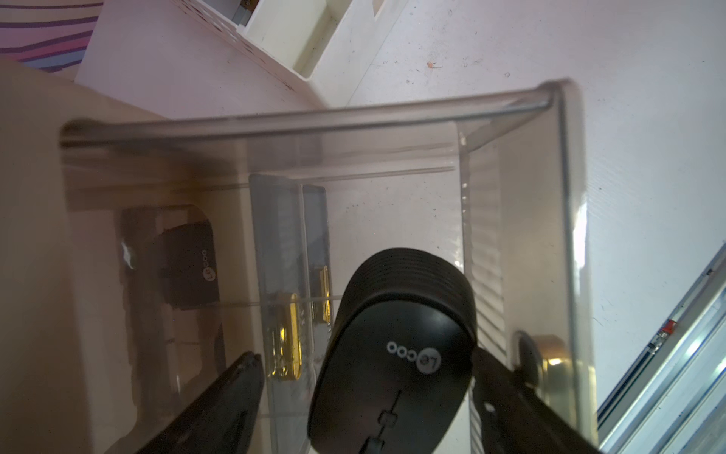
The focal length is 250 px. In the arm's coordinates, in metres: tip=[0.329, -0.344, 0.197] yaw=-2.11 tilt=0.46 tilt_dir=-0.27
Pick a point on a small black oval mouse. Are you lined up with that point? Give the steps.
Small black oval mouse: pixel (391, 385)
Where the gripper would land: (364, 364)
Error right in the picture ≈ 0.011 m
Error up in the picture ≈ -0.009 m
Picture right, in the arm's axes = (cos(yaw), sin(yaw)) = (cos(-2.11), sin(-2.11)) = (-0.513, -0.858)
Picture up, in the arm's axes = (-sin(yaw), cos(yaw)) = (0.858, -0.513)
Move = error right × picture right + error up × picture up = 0.011 × (-0.513, -0.858) + (-0.009) × (0.858, -0.513) = (-0.013, -0.005) m
Target = tip + move = (0.329, -0.344) + (-0.013, -0.005) = (0.316, -0.349) m
Length of the move = √((-0.013)² + (-0.005)²) = 0.014 m
Lined up (within 0.02 m)? 0.014 < 0.02, so yes
